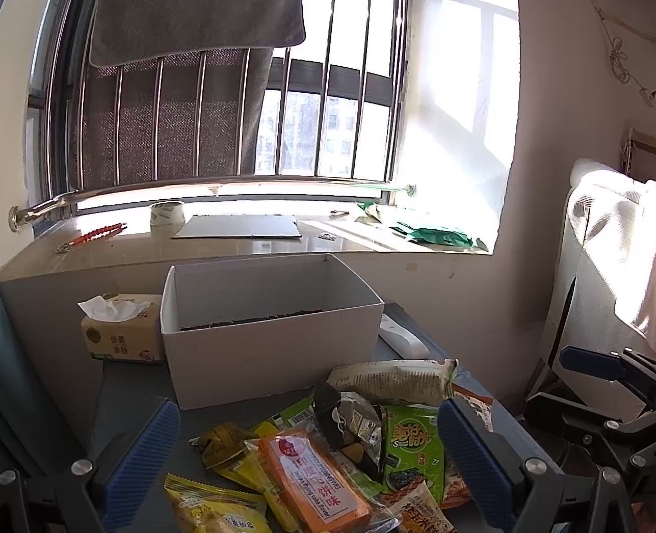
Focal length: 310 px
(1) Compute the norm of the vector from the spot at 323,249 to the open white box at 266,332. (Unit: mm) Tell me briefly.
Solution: Estimated: 298 millimeters.
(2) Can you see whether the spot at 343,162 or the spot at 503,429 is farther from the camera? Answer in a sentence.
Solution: I'd go with the spot at 343,162.
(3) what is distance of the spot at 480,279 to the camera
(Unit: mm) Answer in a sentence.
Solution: I'd estimate 794 millimeters.
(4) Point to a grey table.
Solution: 132,393
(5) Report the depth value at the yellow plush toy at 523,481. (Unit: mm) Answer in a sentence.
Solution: I can't find the yellow plush toy in this picture.
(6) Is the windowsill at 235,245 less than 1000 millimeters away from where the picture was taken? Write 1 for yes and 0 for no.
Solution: 1
